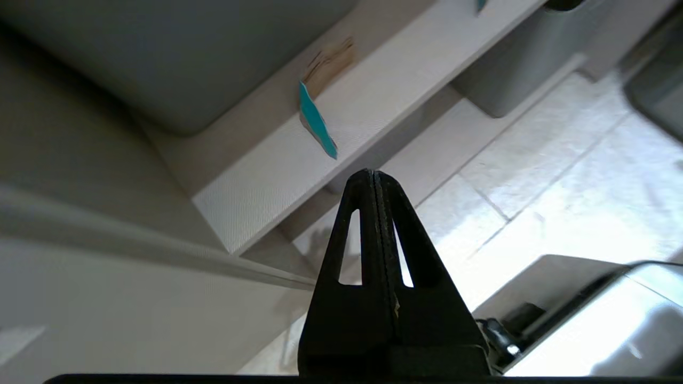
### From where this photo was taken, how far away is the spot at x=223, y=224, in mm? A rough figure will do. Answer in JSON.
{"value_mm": 289}

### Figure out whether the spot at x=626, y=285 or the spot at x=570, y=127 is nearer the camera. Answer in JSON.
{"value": "spot at x=626, y=285"}

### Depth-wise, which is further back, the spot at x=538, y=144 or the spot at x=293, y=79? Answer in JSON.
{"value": "spot at x=538, y=144"}

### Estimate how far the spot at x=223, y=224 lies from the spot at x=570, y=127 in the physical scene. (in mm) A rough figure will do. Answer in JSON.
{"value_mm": 740}

